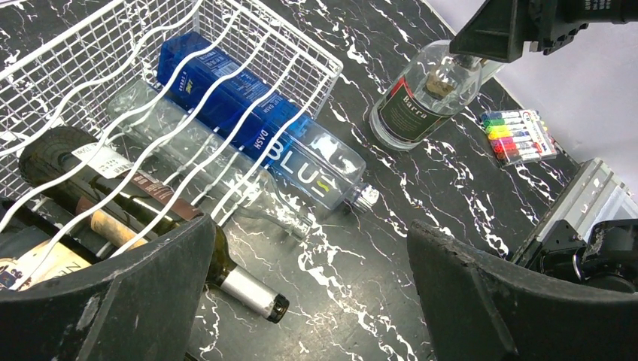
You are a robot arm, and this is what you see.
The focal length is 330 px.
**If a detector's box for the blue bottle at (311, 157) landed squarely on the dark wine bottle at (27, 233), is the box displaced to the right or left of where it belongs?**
Left.

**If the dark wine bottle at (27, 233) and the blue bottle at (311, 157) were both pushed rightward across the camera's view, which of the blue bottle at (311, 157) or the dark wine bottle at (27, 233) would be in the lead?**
The blue bottle.

